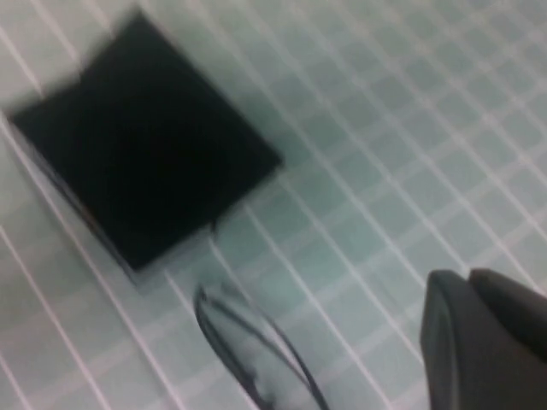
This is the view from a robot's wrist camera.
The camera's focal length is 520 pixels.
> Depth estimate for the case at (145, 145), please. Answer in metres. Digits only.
0.373
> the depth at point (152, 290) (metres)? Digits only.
0.382
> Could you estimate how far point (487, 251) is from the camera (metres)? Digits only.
0.436
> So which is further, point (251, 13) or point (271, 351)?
point (251, 13)
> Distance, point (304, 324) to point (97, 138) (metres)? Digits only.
0.207
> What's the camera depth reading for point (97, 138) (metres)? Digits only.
0.385
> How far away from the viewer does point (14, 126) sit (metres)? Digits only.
0.384
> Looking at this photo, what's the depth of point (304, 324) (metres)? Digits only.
0.388
